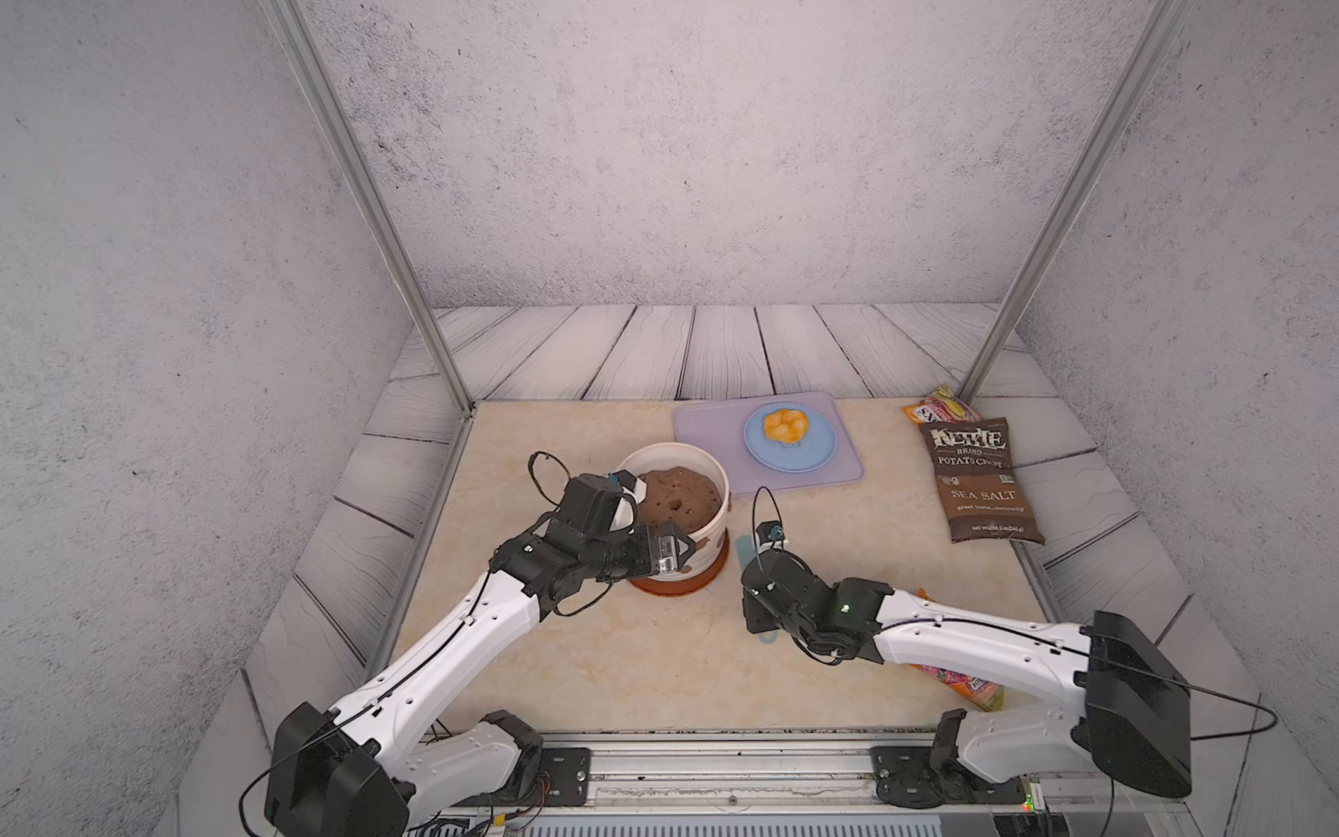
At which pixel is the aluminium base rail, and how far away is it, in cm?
(655, 773), 76.0 cm
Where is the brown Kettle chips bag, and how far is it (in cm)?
(981, 500), 102.8 cm
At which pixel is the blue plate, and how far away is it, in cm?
(784, 436), 113.2 cm
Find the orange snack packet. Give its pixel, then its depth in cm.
(941, 406), 117.3 cm
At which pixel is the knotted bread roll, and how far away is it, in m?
(784, 425), 1.138 m
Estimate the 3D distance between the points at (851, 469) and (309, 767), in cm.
95.5
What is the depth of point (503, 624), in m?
0.49
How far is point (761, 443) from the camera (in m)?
1.14
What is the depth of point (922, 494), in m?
1.06
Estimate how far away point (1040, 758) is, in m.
0.54
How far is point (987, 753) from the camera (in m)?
0.59
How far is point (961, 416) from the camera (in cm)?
117.0
